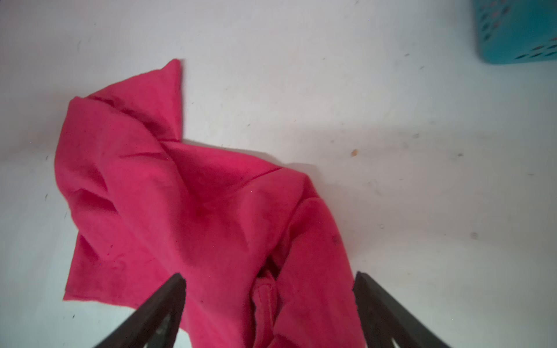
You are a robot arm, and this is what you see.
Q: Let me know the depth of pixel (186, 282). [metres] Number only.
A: 0.18
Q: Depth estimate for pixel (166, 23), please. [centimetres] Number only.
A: 32
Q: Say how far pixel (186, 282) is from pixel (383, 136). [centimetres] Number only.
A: 25
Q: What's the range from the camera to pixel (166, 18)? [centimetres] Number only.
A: 33
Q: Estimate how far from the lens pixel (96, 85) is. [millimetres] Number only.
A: 334
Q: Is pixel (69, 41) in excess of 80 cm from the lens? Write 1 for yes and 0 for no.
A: 0
